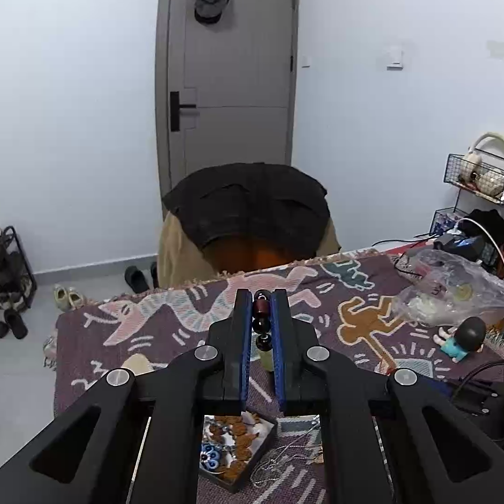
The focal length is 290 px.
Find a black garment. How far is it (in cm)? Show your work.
Position in the image: (252, 203)
Endpoints: (162, 200), (329, 215)
Apparent size = sqrt((329 - 162)^2 + (215 - 200)^2) = 168 px
Actual size ≈ 50.0 cm
Depth = focal length * actual size / apparent size = 290 * 50.0 / 168 = 86.3 cm
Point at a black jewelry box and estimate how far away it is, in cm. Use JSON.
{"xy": [252, 465], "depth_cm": 24.6}
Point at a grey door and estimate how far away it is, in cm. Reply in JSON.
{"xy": [229, 87], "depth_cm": 158.5}
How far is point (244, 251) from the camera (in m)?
0.84
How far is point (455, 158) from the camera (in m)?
0.72
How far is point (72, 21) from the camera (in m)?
1.02
